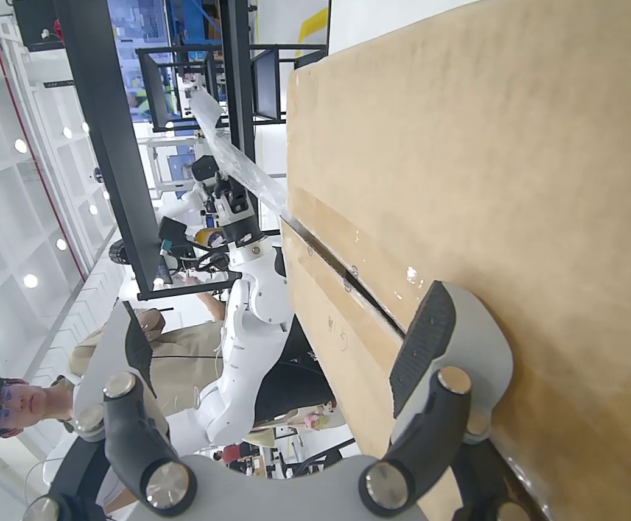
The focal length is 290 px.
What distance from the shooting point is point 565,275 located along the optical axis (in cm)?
7.1

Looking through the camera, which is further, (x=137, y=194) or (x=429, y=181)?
(x=137, y=194)

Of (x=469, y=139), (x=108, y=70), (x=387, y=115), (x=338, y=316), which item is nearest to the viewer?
(x=469, y=139)

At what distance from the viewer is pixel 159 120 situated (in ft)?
4.524

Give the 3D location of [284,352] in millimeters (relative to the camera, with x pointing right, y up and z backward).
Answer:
(-98, -292, -911)

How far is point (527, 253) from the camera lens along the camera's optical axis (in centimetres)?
8.0

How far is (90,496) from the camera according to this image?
2.43 inches

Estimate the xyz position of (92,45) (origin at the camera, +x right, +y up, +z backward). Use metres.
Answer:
(-0.491, 0.477, -0.594)

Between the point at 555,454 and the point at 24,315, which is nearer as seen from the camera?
the point at 555,454

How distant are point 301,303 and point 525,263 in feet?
0.797

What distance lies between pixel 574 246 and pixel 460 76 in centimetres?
5.9

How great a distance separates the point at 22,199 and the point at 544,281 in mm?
5919

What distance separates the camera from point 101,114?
60.4 cm

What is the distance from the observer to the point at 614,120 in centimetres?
5.6

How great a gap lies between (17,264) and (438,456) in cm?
556.7

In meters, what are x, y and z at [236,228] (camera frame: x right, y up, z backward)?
(-0.113, 0.043, -0.416)

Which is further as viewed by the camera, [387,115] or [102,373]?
[387,115]

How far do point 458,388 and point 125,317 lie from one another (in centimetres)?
10.3

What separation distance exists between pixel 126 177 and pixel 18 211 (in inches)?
195.27

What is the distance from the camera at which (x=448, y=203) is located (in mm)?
103

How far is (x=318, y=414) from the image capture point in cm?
117.9

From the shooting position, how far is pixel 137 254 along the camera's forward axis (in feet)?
2.350

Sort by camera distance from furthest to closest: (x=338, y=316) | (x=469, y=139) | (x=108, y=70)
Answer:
(x=108, y=70) > (x=338, y=316) > (x=469, y=139)
